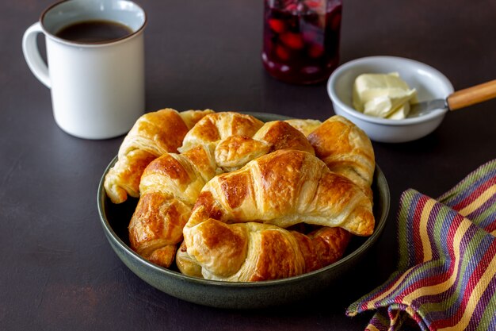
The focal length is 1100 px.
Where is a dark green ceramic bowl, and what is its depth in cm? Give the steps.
Location: (235, 289)
Edges: (116, 253), (361, 258)
Apparent span = sqrt((361 - 116)**2 + (258 - 253)**2) = 245 px
Physical span ~ 17.2 cm
Distance from the camera = focal length * physical span / apparent span = 1100 * 17.2 / 245 = 77.2 cm
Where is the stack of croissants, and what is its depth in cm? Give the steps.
Location: (244, 192)
Edges: (104, 185), (370, 197)
Apparent span = sqrt((370 - 104)**2 + (197 - 185)**2) = 266 px
Physical span ~ 19.2 cm
Distance from the camera = focal length * physical span / apparent span = 1100 * 19.2 / 266 = 79.4 cm
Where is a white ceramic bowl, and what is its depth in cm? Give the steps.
Location: (408, 74)
Edges: (327, 88), (446, 110)
Apparent span = sqrt((446 - 327)**2 + (110 - 88)**2) = 121 px
Physical span ~ 11.4 cm
Distance from the camera = focal length * physical span / apparent span = 1100 * 11.4 / 121 = 103.6 cm
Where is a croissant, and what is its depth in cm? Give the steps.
Location: (271, 205)
Edges: (177, 255), (363, 193)
Apparent span = sqrt((363 - 177)**2 + (255 - 193)**2) = 196 px
Physical span ~ 13.8 cm
Distance from the camera = focal length * physical span / apparent span = 1100 * 13.8 / 196 = 77.4 cm
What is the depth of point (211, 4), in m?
1.26
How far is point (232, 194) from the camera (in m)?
0.78
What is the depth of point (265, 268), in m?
0.76
